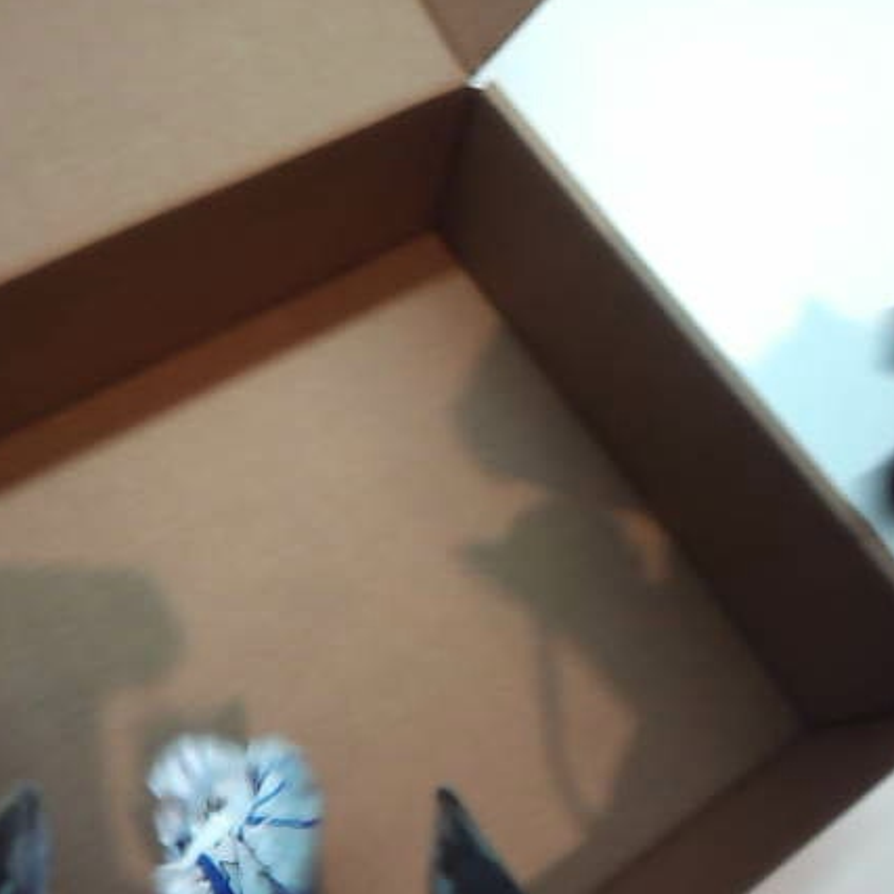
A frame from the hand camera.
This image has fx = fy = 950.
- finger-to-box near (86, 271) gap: 167 mm
